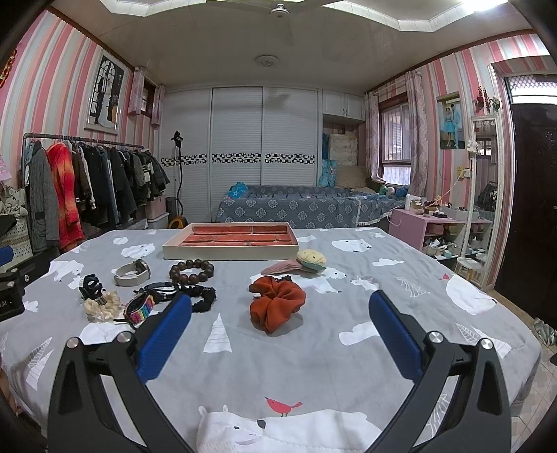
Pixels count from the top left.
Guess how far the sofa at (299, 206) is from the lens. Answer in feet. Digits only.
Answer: 6.0
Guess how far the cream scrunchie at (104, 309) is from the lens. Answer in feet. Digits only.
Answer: 0.8
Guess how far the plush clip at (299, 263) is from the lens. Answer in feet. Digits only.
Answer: 1.4
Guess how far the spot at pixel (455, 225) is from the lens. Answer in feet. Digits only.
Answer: 5.4
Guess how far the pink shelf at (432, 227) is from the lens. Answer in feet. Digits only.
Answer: 5.3
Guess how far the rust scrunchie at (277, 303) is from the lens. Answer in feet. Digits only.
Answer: 0.8
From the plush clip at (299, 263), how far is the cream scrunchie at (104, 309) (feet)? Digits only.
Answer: 1.2
